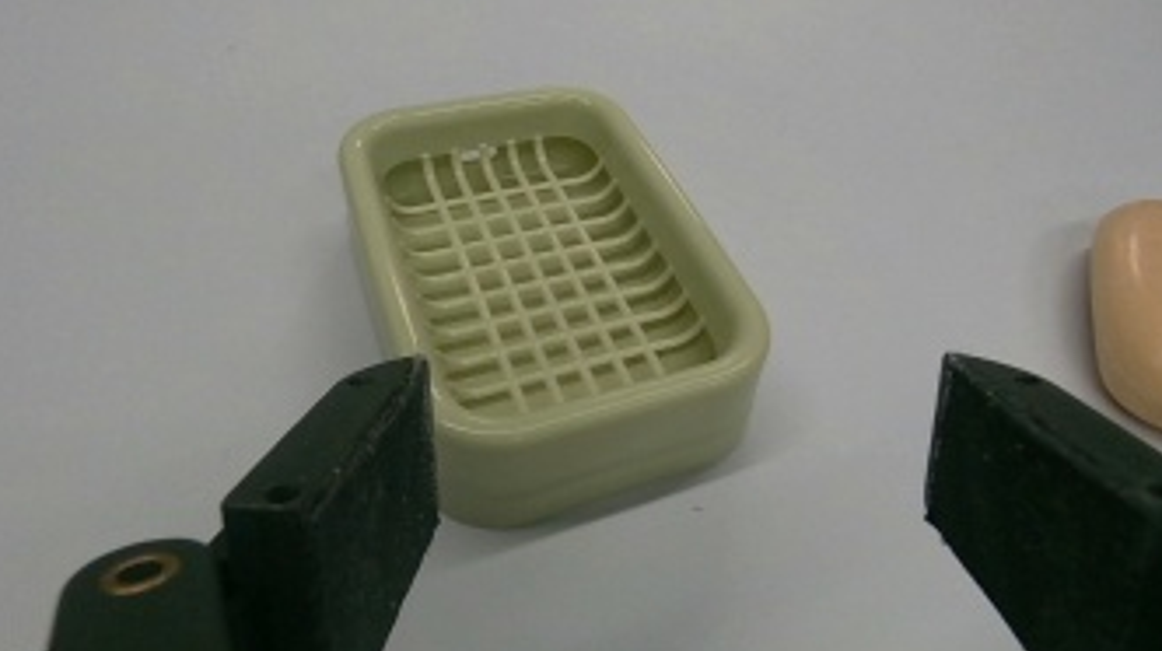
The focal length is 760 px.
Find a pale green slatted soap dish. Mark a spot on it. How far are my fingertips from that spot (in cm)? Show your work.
Where the fingertips would meet: at (674, 404), depth ≈ 11.2 cm
Pale green slatted soap dish: at (547, 267), depth ≈ 20.8 cm
Forward = object depth - fingertip depth = 20.8 - 11.2 = 9.6 cm
Right of the fingertips ≈ -2.6 cm
Down from the fingertips ≈ -3.2 cm
Distance = sqrt(forward^2 + right^2 + down^2) = sqrt(9.6^2 + (-2.6)^2 + (-3.2)^2) = 10.4 cm
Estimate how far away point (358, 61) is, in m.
0.290
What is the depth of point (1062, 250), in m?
0.252
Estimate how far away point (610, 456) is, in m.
0.167
